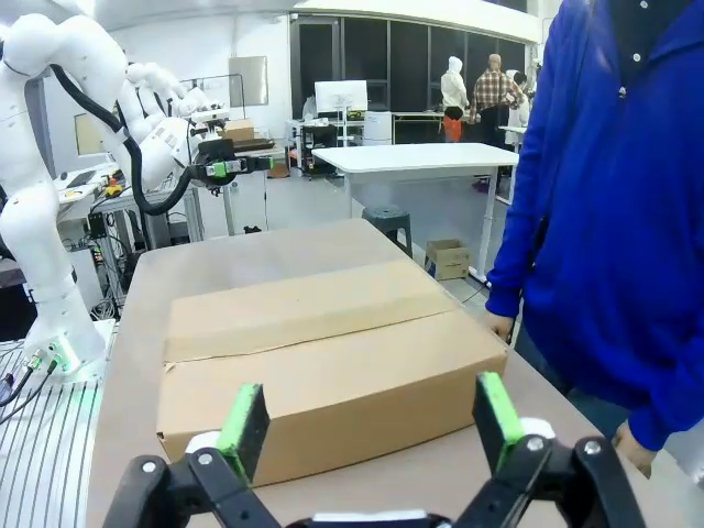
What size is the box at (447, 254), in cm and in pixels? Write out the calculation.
Actual span ≈ 24.2 cm
Edge pixels: (447, 240), (447, 278)
Apparent span = 278 - 240 = 38 px
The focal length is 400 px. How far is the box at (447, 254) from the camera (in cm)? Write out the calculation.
Depth = focal length × actual span / apparent span = 400 × 24.2 / 38 = 254.7 cm
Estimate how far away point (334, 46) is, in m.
4.732
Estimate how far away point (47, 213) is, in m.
0.540
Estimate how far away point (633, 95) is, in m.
0.352
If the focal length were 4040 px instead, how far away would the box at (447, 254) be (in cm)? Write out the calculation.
Depth = focal length × actual span / apparent span = 4040 × 24.2 / 38 = 2572.8 cm
